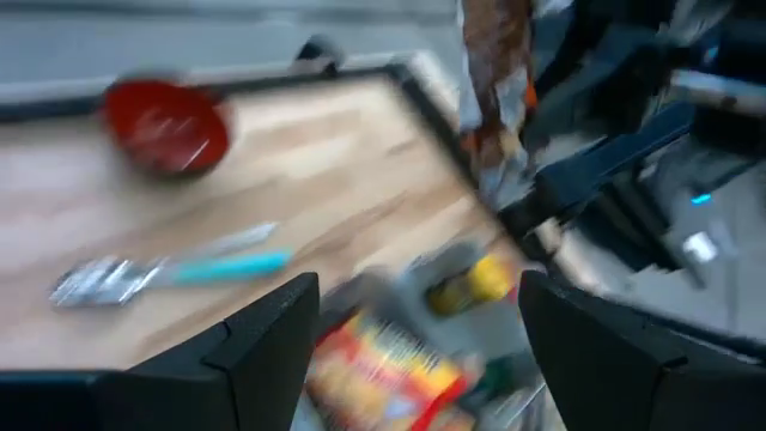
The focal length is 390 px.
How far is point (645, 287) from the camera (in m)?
2.364
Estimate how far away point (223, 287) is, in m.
0.381
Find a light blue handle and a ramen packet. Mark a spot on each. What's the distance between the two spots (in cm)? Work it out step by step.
Light blue handle: pixel (241, 268), depth ~ 38.9 cm
Ramen packet: pixel (384, 383), depth ~ 33.8 cm
Offset across the image ~ 17.2 cm
Depth offset = 38.9 - 33.8 = 5.1 cm
Total distance = sqrt(offset across the image**2 + depth offset**2) = sqrt(17.2**2 + 5.1**2) = 17.9 cm
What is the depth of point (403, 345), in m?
0.380
